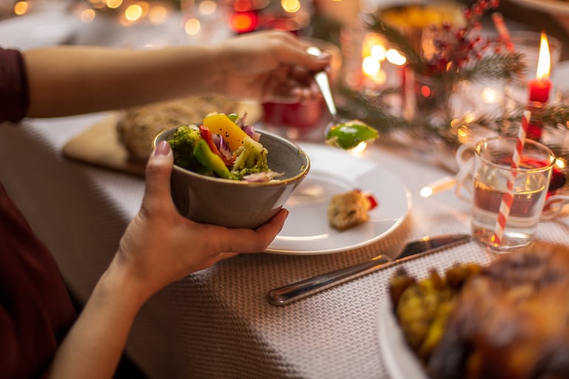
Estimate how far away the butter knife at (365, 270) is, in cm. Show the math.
Edges: (267, 301), (462, 234)
Physical size across the view ≈ 28.0 cm
Size in the image = √((462 - 267)² + (301 - 234)²) = 206 px
Focal length ≈ 530 px
Distance from the camera = focal length × physical size / size in the image = 530 × 28.0 / 206 = 72.0 cm
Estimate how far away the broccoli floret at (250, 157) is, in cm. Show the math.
Edges: (248, 136), (248, 175)
Physical size across the view ≈ 4.7 cm
Size in the image = 175 - 136 = 39 px
Distance from the camera = focal length × physical size / size in the image = 530 × 4.7 / 39 = 63.9 cm
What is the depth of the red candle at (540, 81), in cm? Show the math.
Edges: (547, 37), (527, 137)
Physical size across the view ≈ 17.3 cm
Size in the image = √((547 - 527)² + (137 - 37)²) = 102 px
Distance from the camera = focal length × physical size / size in the image = 530 × 17.3 / 102 = 89.9 cm
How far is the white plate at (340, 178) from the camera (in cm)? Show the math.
Edges: (284, 206), (411, 206)
Physical size across the view ≈ 20.5 cm
Size in the image = 411 - 284 = 127 px
Distance from the camera = focal length × physical size / size in the image = 530 × 20.5 / 127 = 85.6 cm
